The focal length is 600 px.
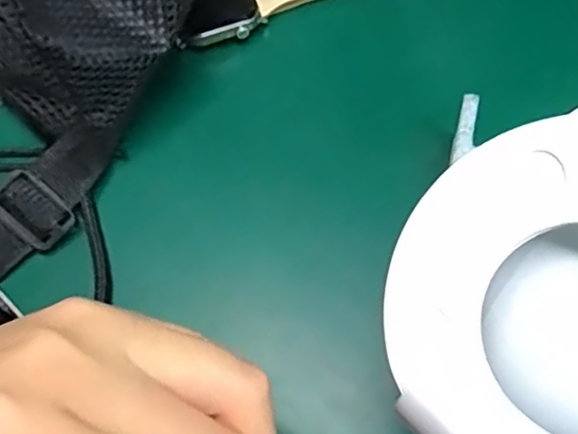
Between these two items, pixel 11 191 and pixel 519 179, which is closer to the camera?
pixel 519 179

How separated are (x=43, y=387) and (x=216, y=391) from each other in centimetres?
3.4

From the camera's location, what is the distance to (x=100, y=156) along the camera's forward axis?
26.6 centimetres

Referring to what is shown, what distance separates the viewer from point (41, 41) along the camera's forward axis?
0.23m

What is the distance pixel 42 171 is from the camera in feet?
0.84

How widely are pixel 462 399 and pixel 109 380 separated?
0.07 meters

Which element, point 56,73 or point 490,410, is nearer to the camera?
point 490,410

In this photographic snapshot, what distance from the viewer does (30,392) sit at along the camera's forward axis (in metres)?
0.11

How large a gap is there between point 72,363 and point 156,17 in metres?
0.17

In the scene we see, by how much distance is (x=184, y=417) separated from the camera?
0.408 ft

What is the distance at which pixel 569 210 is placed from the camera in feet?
0.36

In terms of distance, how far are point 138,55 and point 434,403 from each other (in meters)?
0.19

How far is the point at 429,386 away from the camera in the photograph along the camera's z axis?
13.1cm

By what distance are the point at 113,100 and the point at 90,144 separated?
21mm

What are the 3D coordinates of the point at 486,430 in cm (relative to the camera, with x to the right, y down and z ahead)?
(4.2, 4.6, 12.6)

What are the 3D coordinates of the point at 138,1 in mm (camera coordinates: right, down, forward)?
(-60, -87, 250)

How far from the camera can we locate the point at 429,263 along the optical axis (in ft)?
0.42

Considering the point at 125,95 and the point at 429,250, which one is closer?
the point at 429,250

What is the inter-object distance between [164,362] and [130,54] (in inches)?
6.17

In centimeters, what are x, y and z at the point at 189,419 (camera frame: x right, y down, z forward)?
(-2.0, 4.1, 12.5)

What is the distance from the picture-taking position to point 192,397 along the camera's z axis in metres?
0.13
